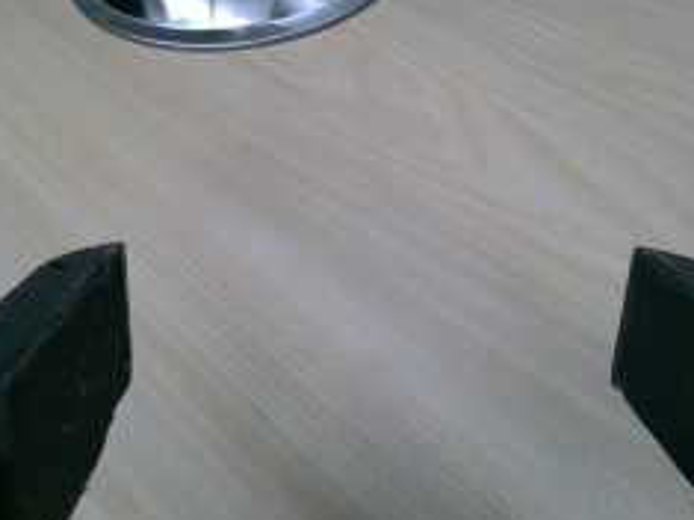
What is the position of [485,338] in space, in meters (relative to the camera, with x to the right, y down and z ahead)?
(0.033, 0.019, 0.159)

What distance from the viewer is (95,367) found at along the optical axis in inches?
2.96

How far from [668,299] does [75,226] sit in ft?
0.510

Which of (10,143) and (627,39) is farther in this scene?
(627,39)

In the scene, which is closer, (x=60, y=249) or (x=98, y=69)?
(x=60, y=249)

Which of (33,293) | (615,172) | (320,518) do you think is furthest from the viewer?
(615,172)

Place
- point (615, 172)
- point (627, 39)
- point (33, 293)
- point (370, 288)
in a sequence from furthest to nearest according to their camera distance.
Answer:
point (627, 39), point (615, 172), point (370, 288), point (33, 293)

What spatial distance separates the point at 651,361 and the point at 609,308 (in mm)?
76

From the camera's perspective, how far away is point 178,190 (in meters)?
0.189

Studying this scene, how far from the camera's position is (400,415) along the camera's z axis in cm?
14.8

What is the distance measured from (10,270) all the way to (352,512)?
0.374 ft

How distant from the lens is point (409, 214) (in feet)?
0.597

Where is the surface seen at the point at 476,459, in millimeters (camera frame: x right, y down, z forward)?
(28, 43, 142)

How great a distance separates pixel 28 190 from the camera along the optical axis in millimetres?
191

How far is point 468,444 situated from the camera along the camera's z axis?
144mm

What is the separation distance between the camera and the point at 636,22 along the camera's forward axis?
229 millimetres

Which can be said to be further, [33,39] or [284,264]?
[33,39]

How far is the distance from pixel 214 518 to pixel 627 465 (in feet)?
0.289

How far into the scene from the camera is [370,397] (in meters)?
0.151

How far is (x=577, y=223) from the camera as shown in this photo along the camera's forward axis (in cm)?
17.9

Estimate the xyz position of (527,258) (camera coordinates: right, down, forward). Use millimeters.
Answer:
(47, -1, 172)

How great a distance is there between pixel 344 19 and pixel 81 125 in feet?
0.336

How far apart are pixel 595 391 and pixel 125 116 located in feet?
0.533
